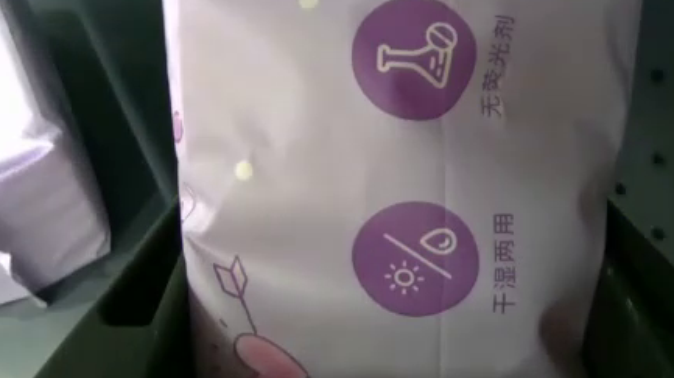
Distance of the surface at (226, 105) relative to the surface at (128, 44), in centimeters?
31.7 cm.
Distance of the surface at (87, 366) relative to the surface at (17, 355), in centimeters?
22.3 cm.
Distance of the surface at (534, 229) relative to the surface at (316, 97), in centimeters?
4.2 cm.
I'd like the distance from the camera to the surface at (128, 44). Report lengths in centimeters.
36.0 cm.
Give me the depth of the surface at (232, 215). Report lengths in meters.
0.085 m.
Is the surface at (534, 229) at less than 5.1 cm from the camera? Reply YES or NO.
NO.
